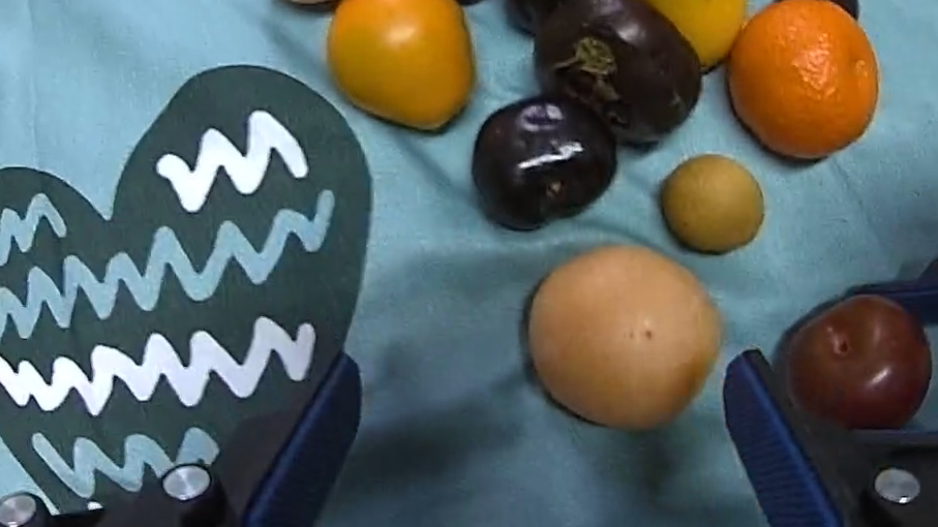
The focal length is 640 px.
Query: Which half of a non-mirrored copy of this photo contains the tan round fruit located at (624,337), right or left?
Result: right
Query: Viewed in portrait after a clockwise quarter-turn, does the tan round fruit located at (624,337) lie toward the top or bottom?
Result: bottom
